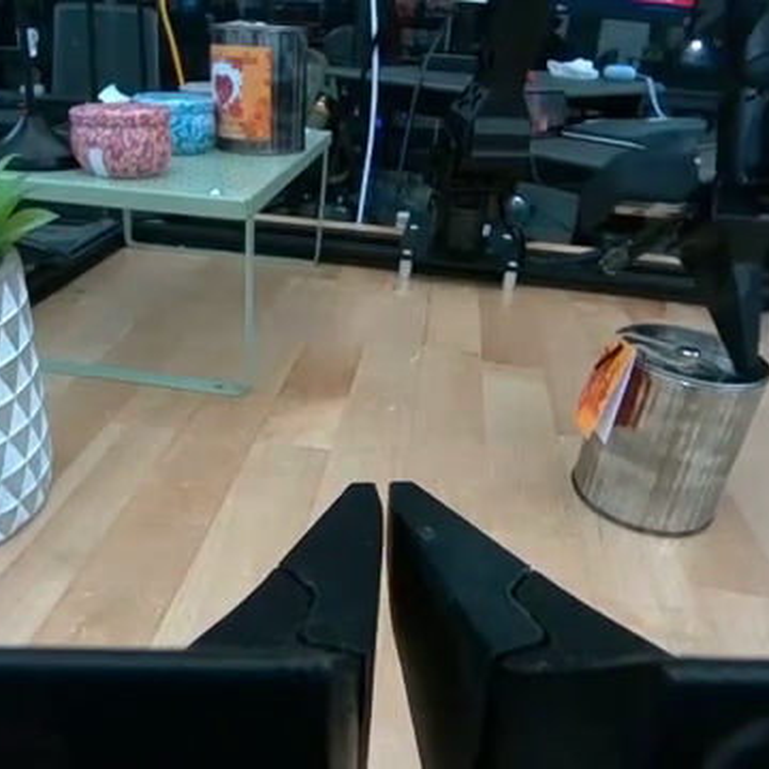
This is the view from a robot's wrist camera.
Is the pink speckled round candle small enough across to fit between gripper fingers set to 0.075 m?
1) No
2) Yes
2
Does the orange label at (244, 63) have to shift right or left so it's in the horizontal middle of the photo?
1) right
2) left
1
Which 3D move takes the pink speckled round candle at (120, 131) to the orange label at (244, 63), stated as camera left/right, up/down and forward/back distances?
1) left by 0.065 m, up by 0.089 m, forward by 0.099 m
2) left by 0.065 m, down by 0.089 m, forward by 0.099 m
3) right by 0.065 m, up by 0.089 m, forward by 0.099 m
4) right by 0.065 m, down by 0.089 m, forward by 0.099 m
3
